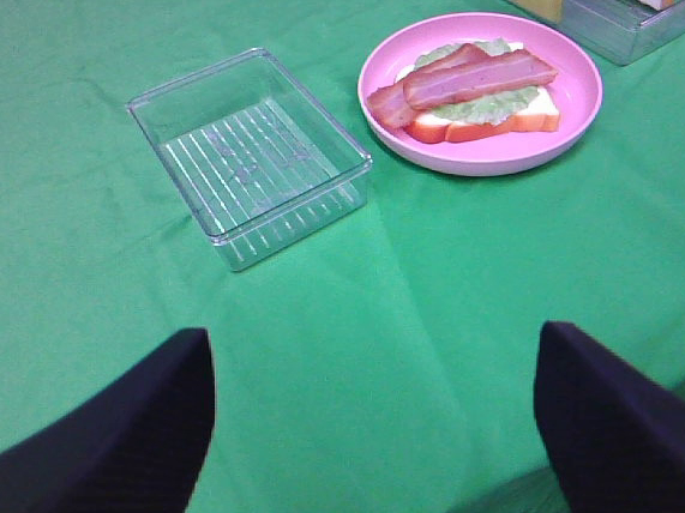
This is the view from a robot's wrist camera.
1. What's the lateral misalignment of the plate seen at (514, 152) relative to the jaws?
That's 12.6 cm right.
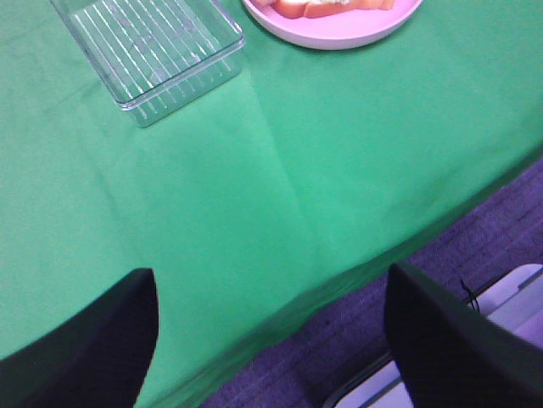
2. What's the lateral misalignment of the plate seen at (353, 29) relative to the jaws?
That's 9.5 cm right.
